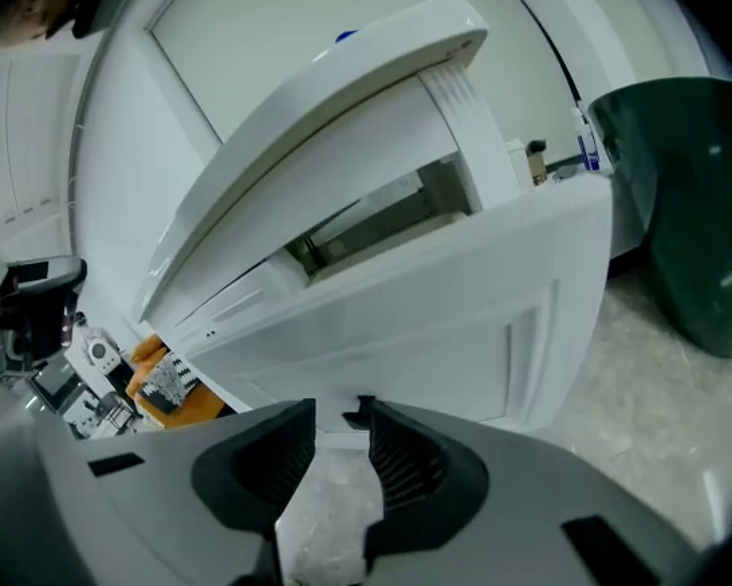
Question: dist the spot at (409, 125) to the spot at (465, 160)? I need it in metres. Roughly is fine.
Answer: 0.07

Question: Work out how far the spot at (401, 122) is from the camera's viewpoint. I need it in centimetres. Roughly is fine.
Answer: 18

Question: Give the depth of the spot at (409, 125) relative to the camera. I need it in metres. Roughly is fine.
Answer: 0.18

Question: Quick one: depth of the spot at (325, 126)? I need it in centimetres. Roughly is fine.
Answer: 18

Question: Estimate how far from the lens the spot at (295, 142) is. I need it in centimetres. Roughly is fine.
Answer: 19

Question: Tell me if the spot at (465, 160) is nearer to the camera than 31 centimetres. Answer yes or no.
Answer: Yes.

